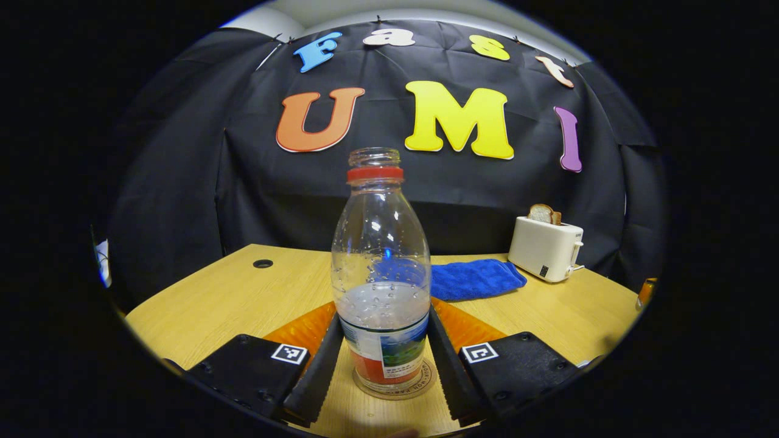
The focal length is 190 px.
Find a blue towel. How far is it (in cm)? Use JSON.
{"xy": [479, 278], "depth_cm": 32.0}
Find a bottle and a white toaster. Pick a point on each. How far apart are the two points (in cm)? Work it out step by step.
Bottle: pixel (380, 272), depth ≈ 8.9 cm
White toaster: pixel (548, 244), depth ≈ 32.2 cm
Offset in the image plane ≈ 36.5 cm
Depth offset = 32.2 - 8.9 = 23.3 cm
Straight-line distance = √(offset in the image plane² + depth offset²) = √(36.5² + 23.3²) = 43.3 cm
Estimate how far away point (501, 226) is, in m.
0.48
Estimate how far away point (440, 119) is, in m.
0.44
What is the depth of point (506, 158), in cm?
44.6
